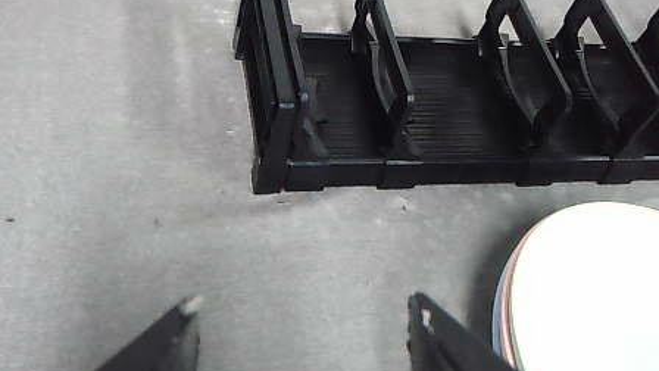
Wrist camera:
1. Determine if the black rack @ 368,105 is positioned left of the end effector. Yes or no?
No
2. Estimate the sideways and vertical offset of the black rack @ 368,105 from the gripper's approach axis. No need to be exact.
0.04 meters right, 0.05 meters down
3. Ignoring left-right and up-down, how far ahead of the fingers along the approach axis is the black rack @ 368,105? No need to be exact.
0.31 meters
